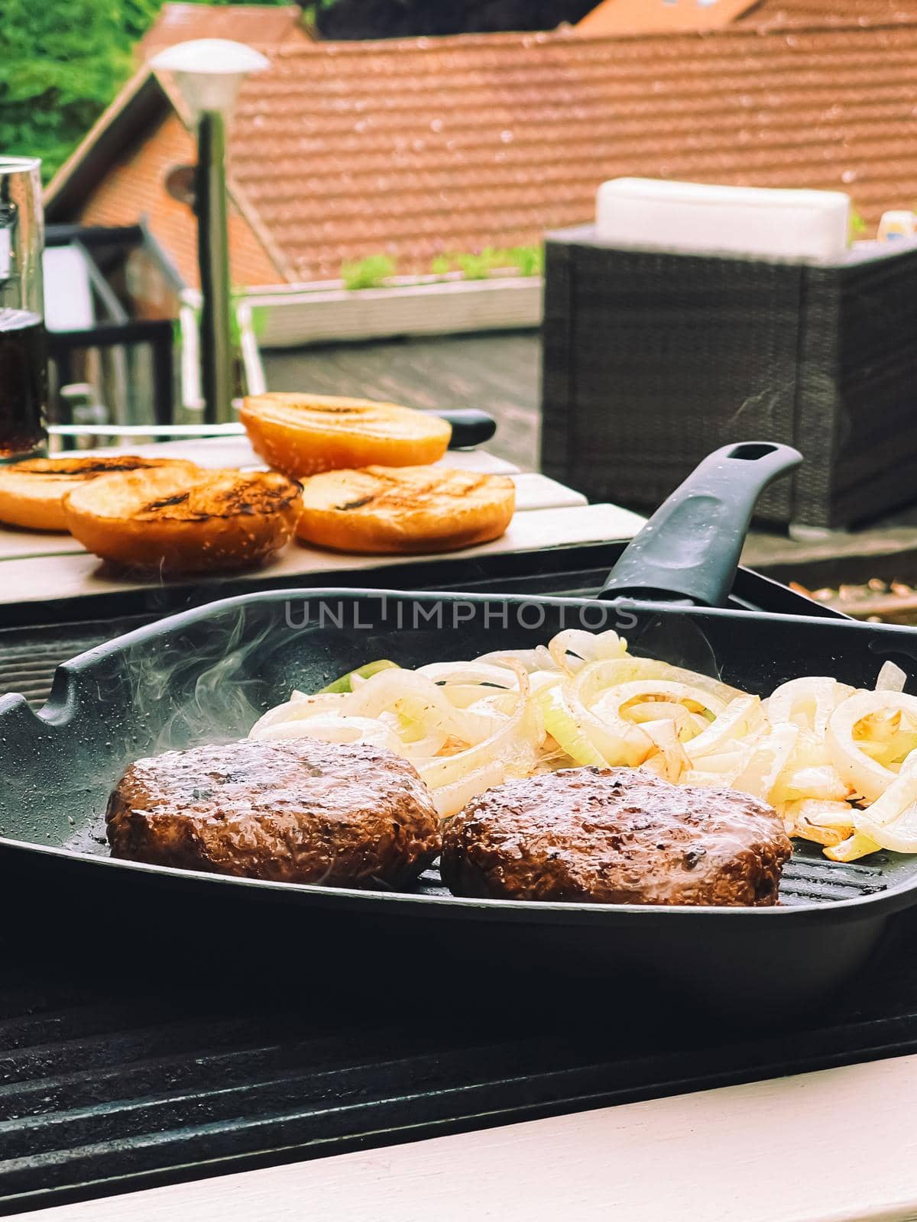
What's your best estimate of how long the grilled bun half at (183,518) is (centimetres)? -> 9.6 centimetres
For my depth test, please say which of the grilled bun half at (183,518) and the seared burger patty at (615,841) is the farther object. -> the grilled bun half
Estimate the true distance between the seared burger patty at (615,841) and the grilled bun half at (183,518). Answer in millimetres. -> 297 millimetres
